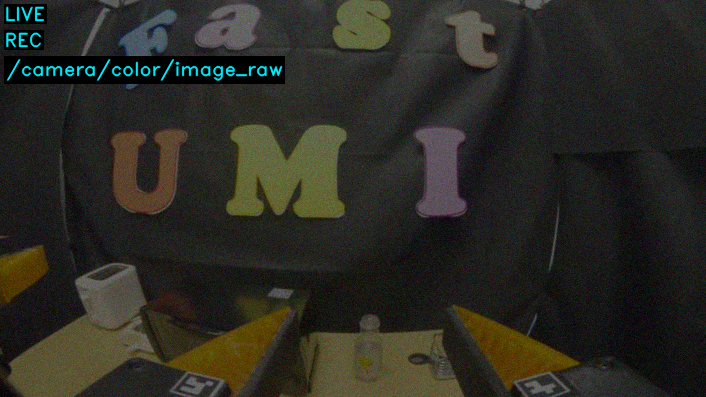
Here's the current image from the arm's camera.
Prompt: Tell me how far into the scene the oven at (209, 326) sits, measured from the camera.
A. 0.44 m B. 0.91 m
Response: A

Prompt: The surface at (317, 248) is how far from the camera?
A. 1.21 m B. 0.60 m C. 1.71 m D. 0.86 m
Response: D

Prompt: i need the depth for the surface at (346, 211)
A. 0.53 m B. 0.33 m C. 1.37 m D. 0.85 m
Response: D

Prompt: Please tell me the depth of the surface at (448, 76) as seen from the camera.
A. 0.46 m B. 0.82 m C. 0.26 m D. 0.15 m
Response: B

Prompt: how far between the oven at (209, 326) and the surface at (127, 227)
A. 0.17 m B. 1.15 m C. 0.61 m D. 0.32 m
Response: C

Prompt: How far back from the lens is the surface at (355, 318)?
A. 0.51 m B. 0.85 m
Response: B

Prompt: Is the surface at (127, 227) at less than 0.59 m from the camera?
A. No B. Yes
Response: A

